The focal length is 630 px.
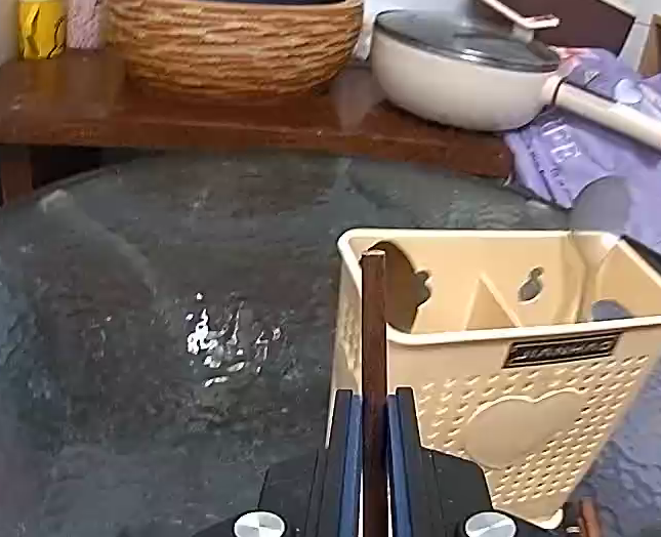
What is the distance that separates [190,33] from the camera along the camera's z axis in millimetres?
736

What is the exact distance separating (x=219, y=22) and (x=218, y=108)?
5.00 inches

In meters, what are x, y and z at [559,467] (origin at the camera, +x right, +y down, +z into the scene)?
(0.111, 0.099, 0.284)

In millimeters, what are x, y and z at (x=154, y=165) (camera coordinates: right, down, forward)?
(-191, -109, 653)

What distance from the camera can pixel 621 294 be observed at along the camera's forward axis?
27.7 centimetres

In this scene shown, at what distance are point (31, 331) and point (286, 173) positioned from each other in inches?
13.64

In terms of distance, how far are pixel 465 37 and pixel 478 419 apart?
2.388ft

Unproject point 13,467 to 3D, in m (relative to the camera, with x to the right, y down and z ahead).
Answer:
(-0.179, 0.112, 0.310)

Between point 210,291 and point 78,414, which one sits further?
point 210,291

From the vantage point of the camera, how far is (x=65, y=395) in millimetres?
364

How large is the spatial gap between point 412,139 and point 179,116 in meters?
0.31

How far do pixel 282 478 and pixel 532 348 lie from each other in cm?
15.2

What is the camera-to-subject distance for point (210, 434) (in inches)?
14.14

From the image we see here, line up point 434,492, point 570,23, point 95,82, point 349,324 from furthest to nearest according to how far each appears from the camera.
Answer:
point 570,23
point 95,82
point 349,324
point 434,492

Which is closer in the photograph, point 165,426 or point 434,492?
point 434,492

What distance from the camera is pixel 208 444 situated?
1.152 ft

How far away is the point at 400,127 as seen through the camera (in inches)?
33.37

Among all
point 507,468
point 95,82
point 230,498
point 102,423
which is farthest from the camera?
point 95,82

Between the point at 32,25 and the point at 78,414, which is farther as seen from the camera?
the point at 32,25

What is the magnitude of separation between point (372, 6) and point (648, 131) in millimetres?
617

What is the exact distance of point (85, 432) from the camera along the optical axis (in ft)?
1.12

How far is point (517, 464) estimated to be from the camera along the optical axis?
0.27 m

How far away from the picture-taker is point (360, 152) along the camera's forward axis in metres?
0.81
